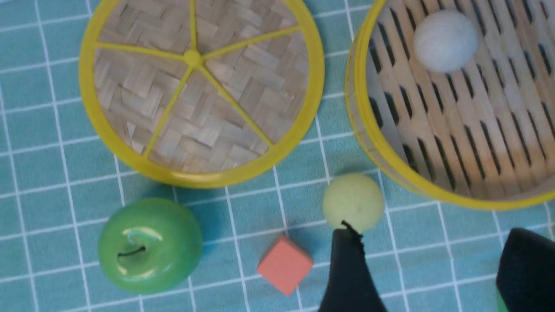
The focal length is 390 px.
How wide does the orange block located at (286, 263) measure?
Roughly 3.7 centimetres.
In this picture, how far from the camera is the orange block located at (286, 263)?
The camera is 33.2 centimetres from the orange block located at (286, 263).
